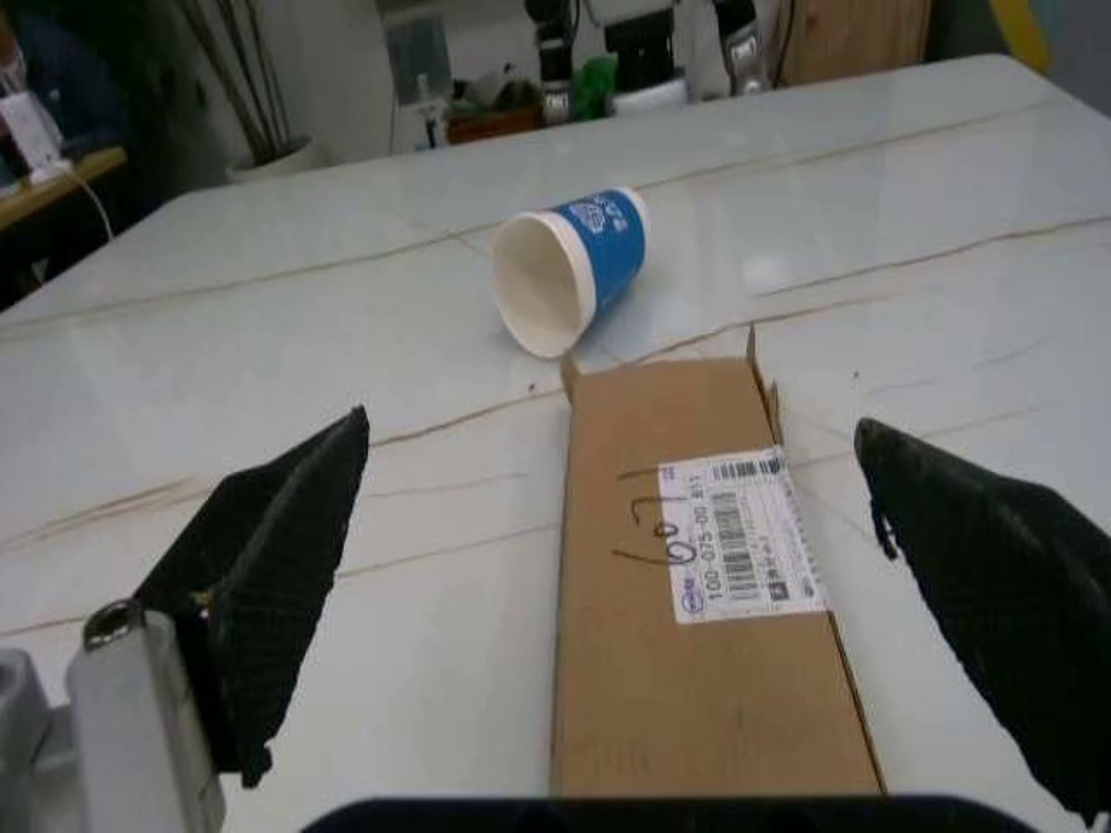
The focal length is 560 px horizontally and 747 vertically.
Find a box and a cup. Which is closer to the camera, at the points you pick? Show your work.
Box: pixel (703, 589), depth ≈ 21.3 cm
Cup: pixel (566, 269), depth ≈ 39.9 cm
Comparison: 21.3 < 39.9
Answer: box
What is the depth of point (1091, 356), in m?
0.307
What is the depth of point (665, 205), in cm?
55.2
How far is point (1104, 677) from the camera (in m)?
0.066
